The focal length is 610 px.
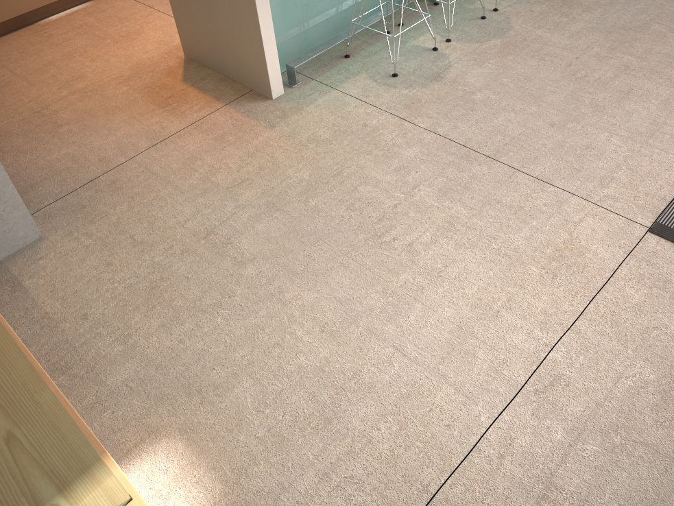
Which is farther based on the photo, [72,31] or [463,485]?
[72,31]

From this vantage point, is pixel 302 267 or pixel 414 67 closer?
pixel 302 267

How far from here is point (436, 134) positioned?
2774 mm

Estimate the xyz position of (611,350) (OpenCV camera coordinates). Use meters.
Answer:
(0.86, 0.30, 1.93)

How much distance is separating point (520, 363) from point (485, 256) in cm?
46

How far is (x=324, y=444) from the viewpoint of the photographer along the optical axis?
180 cm

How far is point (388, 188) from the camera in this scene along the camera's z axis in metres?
2.54

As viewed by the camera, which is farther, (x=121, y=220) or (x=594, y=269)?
(x=121, y=220)

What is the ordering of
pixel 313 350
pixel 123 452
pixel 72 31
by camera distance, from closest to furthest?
pixel 123 452 → pixel 313 350 → pixel 72 31

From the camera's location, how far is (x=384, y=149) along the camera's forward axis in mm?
2729

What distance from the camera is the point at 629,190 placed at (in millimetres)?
2414

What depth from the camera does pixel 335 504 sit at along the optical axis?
1.68m

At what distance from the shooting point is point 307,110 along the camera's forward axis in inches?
118

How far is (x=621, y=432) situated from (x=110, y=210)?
6.81 feet

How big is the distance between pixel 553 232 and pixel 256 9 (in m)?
1.66

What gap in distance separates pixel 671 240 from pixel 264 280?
150 cm

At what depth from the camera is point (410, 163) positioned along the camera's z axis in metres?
2.64

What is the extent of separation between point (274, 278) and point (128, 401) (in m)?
0.64

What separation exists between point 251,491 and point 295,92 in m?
2.06

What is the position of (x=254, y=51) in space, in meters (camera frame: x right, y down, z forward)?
(-0.42, -1.00, 2.96)

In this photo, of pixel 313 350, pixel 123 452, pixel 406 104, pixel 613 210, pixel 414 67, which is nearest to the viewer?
pixel 123 452

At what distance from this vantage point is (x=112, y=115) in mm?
3119

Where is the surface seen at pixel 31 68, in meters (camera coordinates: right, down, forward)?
(-1.83, -1.10, 3.55)
